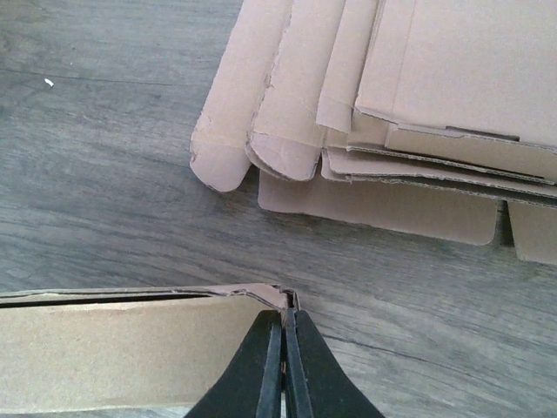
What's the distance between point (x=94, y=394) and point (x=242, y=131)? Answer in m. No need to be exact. approximately 0.21 m
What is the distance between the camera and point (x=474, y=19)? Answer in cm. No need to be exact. approximately 28 cm
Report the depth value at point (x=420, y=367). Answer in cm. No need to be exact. approximately 21 cm
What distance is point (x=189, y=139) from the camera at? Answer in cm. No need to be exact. approximately 29 cm
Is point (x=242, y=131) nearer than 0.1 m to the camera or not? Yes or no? no
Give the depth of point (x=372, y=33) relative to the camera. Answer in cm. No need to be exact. approximately 28 cm
